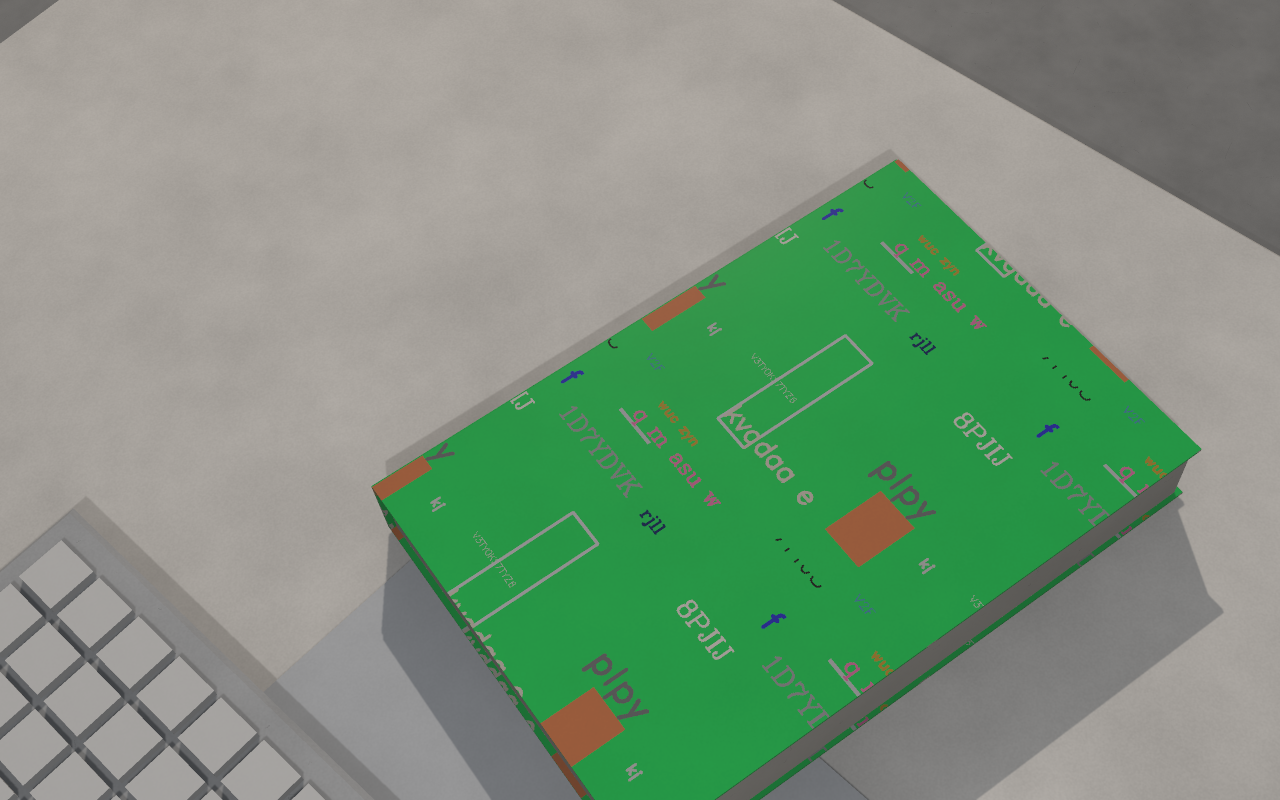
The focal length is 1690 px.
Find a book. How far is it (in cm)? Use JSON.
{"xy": [781, 499], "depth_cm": 49.0}
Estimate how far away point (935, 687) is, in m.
0.487
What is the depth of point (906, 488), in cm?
48.9
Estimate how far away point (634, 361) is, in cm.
51.8
